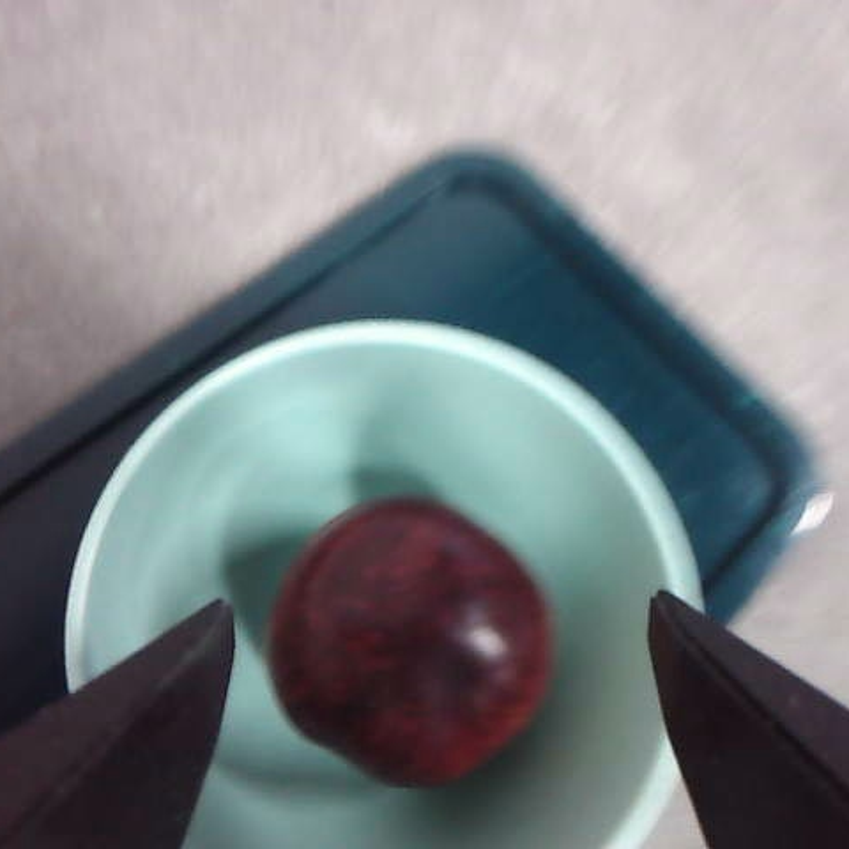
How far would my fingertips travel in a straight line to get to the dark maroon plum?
Approx. 1.3 inches.
